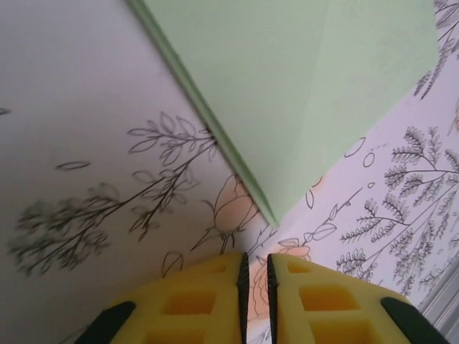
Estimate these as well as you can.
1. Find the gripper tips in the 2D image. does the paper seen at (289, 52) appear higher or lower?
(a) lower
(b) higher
b
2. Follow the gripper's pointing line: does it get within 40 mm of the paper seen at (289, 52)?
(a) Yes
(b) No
b
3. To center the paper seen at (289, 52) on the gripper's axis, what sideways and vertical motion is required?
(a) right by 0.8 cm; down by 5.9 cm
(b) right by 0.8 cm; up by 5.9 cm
b
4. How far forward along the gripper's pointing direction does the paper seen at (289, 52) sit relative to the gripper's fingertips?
2.0 cm.
